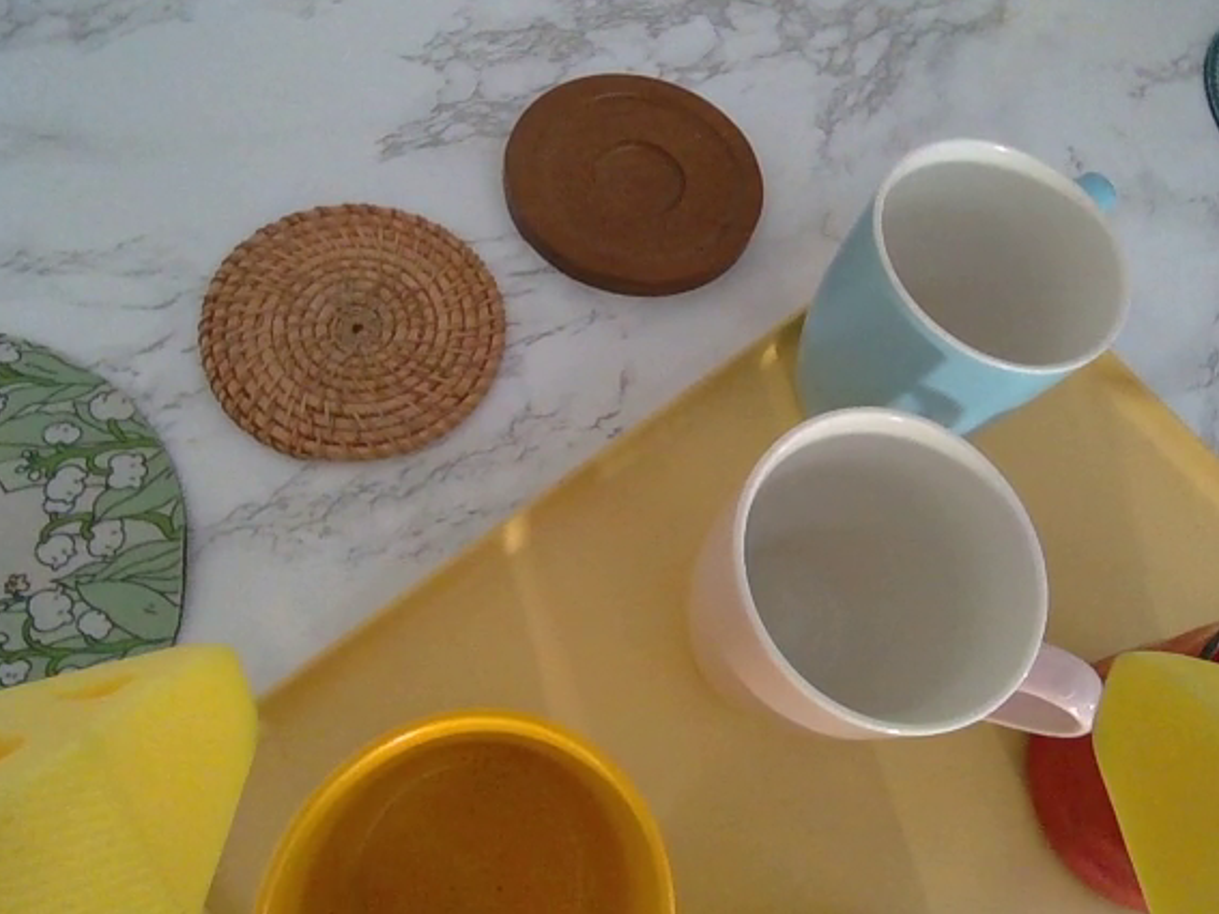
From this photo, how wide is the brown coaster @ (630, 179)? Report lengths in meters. 0.110 m.
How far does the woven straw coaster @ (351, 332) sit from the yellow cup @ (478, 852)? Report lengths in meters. 0.181 m.
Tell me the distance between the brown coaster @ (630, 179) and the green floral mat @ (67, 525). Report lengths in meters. 0.240 m.
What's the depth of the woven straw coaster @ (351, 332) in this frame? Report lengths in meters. 0.307 m.
